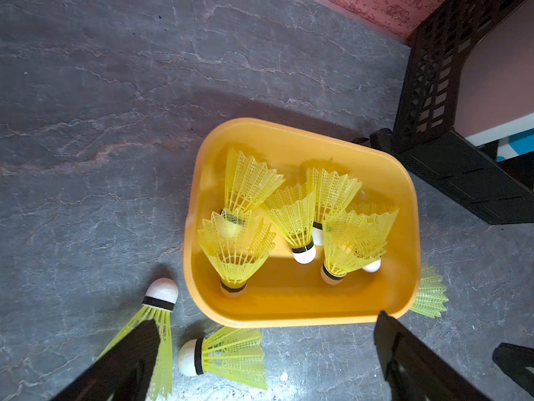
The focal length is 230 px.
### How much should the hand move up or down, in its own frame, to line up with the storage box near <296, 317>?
Move 0.082 m down.

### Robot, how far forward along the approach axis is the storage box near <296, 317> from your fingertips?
Close to 0.068 m.

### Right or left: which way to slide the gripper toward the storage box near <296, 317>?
Easy: right.

